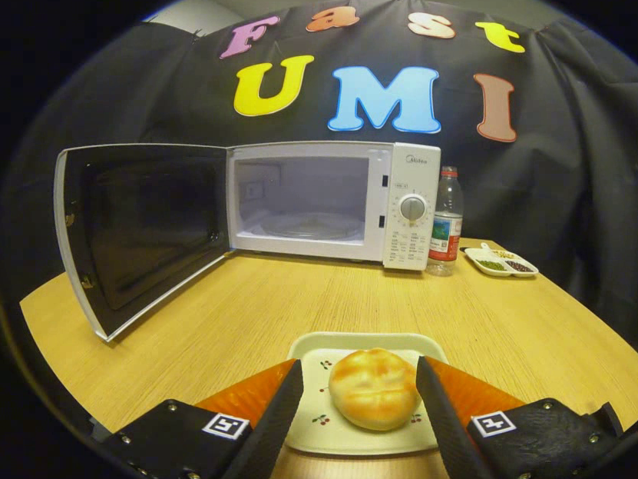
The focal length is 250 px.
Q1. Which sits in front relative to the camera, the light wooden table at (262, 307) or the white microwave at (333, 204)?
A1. The light wooden table.

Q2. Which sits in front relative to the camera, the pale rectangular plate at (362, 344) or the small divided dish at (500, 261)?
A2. The pale rectangular plate.

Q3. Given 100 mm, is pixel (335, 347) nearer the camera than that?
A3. No.

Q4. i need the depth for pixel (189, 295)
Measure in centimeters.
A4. Around 36 cm.

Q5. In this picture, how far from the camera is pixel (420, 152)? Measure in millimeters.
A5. Around 358 mm.

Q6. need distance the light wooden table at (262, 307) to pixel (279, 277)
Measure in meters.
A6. Around 0.10 m.

